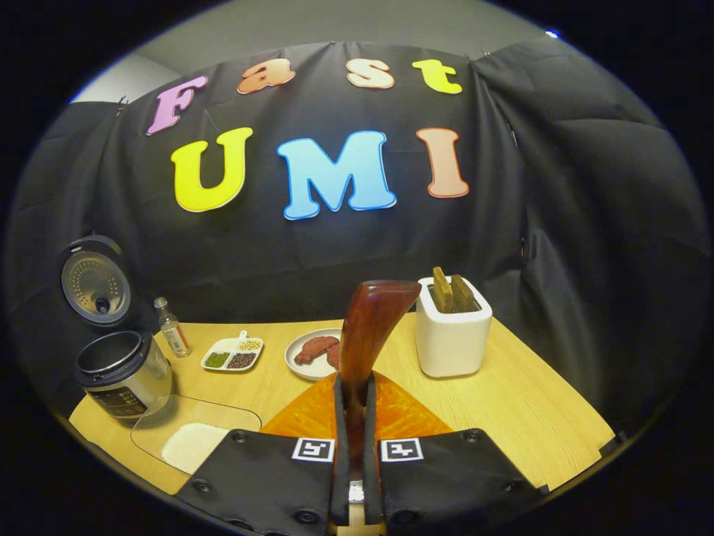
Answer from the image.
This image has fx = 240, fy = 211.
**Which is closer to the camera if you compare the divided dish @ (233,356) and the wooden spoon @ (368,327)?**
the wooden spoon

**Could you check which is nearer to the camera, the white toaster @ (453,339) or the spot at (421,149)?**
the white toaster @ (453,339)

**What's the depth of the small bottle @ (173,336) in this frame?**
490 mm

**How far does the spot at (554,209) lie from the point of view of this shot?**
584 mm

